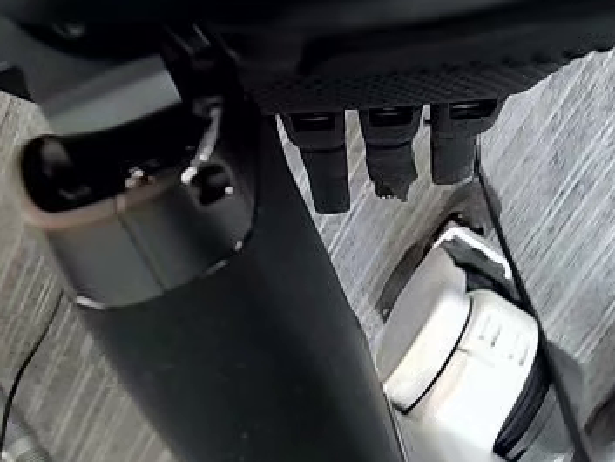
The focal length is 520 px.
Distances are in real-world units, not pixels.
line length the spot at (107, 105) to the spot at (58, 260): 2.0 cm.
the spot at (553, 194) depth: 58.5 cm.
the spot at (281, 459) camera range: 7.6 cm.
